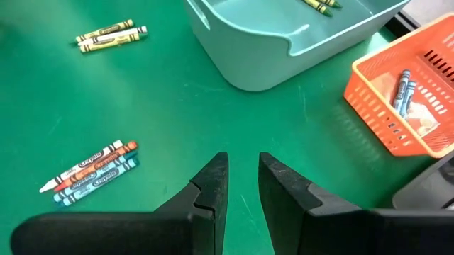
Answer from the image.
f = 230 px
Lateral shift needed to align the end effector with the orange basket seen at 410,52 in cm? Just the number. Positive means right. 21.7
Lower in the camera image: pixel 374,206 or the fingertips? pixel 374,206
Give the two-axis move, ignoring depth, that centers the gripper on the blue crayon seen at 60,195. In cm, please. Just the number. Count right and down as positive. (-18.0, 9.4)
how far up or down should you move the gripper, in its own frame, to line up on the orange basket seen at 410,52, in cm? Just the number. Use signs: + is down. -4.0
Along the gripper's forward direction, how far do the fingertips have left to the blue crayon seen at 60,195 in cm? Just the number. 9.7
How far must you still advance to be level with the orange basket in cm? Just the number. 19.9
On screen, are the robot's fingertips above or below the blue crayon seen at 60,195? above
